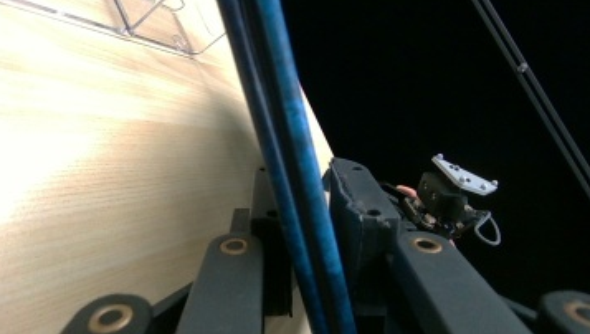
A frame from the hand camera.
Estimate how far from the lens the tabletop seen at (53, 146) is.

approximately 165 mm

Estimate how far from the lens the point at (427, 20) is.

approximately 886 mm

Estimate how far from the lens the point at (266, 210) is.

approximately 83 mm

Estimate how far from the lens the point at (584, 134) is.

approximately 821 mm

